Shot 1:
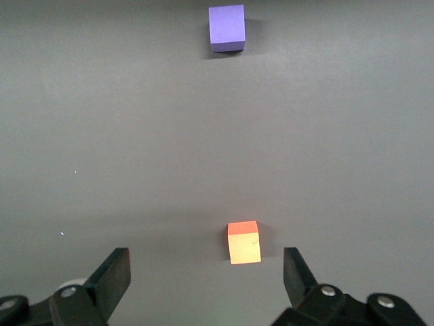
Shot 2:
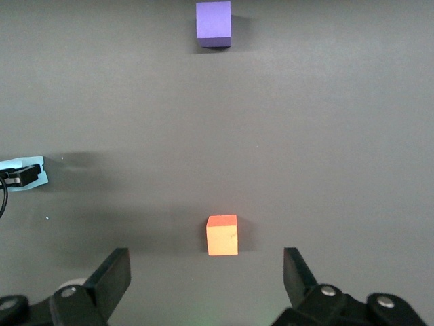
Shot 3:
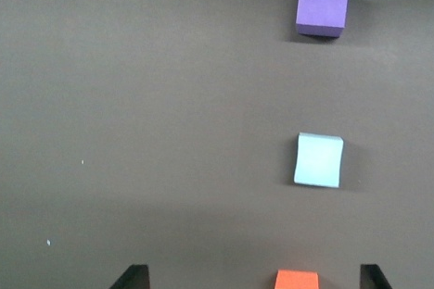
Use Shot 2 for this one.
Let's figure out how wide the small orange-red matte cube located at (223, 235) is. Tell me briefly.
Just about 2.5 inches.

